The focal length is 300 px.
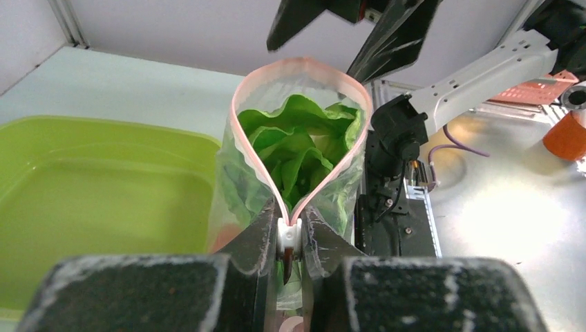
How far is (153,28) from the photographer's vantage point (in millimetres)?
726

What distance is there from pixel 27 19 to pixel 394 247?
869mm

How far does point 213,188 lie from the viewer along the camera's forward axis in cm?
49.5

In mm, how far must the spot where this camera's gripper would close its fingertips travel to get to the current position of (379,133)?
377

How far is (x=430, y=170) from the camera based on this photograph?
1.917ft

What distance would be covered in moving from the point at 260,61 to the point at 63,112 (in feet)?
1.45

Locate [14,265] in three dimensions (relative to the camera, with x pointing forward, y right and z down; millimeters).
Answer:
(385, -366, 130)

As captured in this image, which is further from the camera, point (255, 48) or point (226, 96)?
point (255, 48)

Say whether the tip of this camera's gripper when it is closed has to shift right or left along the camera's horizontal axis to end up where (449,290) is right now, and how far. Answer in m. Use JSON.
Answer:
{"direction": "right", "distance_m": 0.018}

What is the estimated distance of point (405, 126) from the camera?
45.1 cm

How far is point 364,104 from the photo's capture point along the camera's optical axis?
0.18 m

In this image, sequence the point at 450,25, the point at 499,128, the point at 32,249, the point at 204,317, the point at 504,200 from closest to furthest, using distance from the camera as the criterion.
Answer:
the point at 204,317 < the point at 32,249 < the point at 504,200 < the point at 450,25 < the point at 499,128

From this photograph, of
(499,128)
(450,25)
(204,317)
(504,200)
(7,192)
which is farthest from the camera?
(499,128)

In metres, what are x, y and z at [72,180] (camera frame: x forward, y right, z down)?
(0.474, -0.358, 0.023)

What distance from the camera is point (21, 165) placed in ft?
1.50

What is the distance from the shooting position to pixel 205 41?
2.433 ft

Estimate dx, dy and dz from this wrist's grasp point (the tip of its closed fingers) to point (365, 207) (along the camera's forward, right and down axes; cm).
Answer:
(36.3, 12.2, 5.2)

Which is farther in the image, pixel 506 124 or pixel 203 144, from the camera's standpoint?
pixel 506 124

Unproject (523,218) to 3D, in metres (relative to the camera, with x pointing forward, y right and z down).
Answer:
(0.544, 0.422, 0.097)

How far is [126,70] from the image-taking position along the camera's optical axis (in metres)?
0.68

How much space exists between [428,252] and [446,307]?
0.50 m

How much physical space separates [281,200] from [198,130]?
1.639ft

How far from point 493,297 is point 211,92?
0.69 metres

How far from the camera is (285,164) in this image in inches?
6.69

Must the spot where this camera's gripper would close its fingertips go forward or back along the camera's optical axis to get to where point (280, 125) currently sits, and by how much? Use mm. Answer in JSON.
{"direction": "forward", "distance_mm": 31}

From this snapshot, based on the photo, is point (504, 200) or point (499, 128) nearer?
point (504, 200)

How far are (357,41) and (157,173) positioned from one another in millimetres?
533
